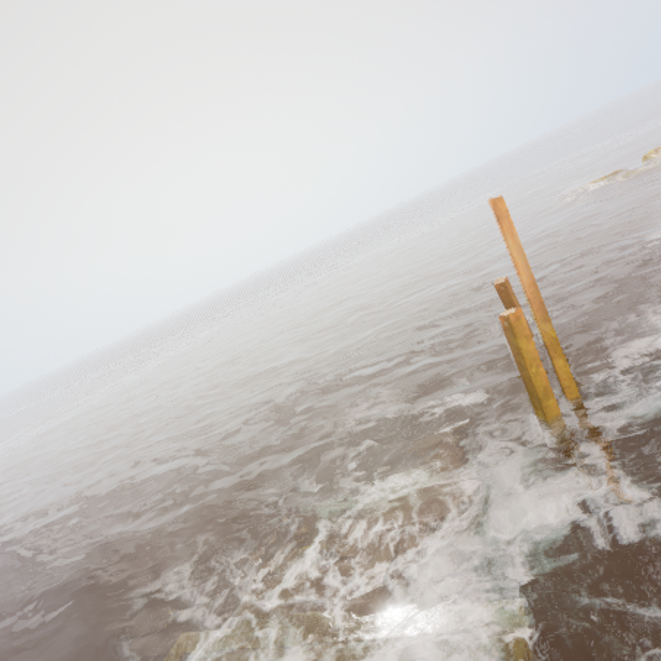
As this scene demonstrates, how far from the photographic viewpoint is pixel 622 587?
26.0ft

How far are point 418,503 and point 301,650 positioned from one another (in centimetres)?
392

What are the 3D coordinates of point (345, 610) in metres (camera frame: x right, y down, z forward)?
(0.26, 5.10, 9.20)

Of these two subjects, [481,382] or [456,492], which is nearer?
[456,492]

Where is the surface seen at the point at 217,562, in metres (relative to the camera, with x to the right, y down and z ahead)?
(-3.23, 6.47, 13.87)

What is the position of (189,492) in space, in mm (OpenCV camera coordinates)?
(-5777, 6486, 19657)

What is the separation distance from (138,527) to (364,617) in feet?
43.1

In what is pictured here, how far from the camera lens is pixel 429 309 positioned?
2969 cm

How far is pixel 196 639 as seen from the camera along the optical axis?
10009 millimetres

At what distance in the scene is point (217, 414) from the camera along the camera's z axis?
1151 inches

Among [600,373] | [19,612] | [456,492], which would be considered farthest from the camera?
[19,612]

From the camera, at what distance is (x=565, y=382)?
11.4 metres

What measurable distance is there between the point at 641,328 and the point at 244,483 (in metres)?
14.5

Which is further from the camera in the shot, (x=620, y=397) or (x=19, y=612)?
(x=19, y=612)

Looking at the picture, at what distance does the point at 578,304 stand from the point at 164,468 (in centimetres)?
2056

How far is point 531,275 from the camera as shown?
10.9 metres

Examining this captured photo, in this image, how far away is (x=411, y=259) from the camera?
5584 centimetres

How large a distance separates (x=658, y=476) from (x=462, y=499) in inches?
147

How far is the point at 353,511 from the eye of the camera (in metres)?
12.3

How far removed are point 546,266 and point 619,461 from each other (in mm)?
18465

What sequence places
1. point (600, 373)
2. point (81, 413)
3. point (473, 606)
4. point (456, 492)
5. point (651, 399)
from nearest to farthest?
1. point (473, 606)
2. point (456, 492)
3. point (651, 399)
4. point (600, 373)
5. point (81, 413)

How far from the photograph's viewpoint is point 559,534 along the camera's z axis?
9373 mm

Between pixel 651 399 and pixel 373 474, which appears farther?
pixel 373 474
